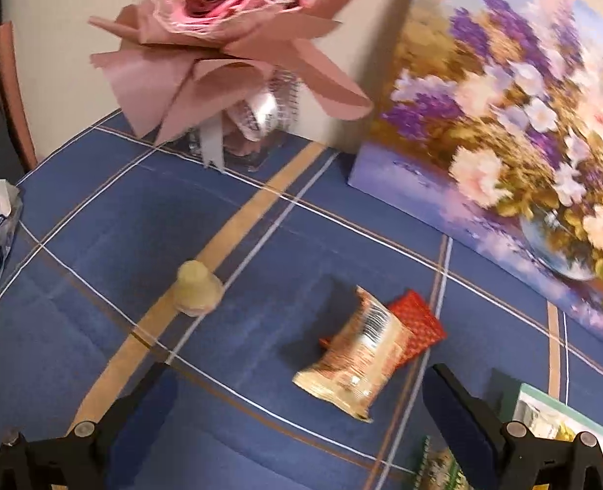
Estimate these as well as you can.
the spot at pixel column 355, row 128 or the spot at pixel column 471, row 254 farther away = spot at pixel column 355, row 128
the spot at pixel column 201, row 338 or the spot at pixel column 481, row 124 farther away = spot at pixel column 481, row 124
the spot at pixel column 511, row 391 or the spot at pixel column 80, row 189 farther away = spot at pixel column 80, row 189
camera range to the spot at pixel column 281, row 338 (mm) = 249
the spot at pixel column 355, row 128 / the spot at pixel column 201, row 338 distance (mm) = 368
